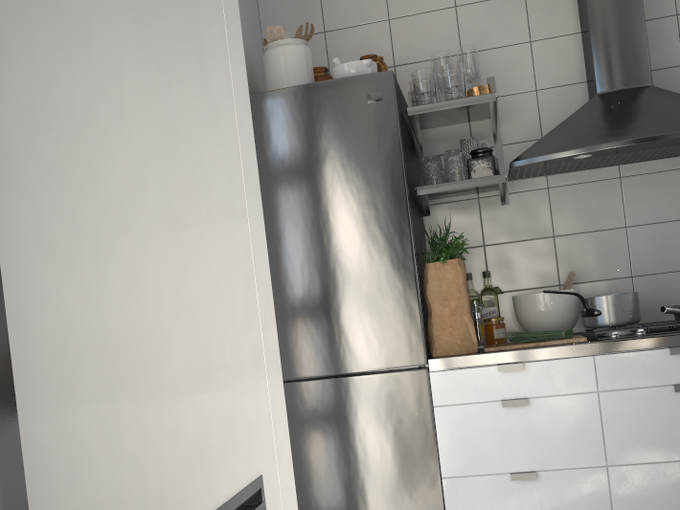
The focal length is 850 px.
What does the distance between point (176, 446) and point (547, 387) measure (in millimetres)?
2157

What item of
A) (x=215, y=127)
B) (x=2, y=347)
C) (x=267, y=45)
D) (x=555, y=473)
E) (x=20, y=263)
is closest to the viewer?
(x=2, y=347)

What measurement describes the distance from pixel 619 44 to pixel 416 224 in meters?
0.98

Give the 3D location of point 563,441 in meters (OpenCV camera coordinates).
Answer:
(0.71, 0.60, 2.71)

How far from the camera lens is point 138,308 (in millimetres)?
707

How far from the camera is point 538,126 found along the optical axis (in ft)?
11.2

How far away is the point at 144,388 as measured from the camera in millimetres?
695

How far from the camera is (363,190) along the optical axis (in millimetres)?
2846

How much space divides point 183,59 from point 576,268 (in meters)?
2.69

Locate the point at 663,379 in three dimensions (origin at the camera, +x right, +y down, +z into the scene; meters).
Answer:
(1.00, 0.39, 2.67)

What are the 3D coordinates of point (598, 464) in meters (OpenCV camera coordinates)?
(0.82, 0.66, 2.69)

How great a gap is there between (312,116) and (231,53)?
1773 millimetres

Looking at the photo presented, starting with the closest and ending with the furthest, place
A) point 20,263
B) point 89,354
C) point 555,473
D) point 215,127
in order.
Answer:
point 20,263 → point 89,354 → point 215,127 → point 555,473

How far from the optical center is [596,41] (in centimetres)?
320

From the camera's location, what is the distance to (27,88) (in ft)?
1.89

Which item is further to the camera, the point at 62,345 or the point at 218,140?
the point at 218,140

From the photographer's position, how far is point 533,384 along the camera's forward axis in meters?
2.74

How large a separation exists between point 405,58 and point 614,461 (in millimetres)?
1777

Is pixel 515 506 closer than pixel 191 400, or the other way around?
pixel 191 400

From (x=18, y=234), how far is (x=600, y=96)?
9.61 ft

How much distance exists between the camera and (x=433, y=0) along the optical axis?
3.52m

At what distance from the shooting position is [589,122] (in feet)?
10.0
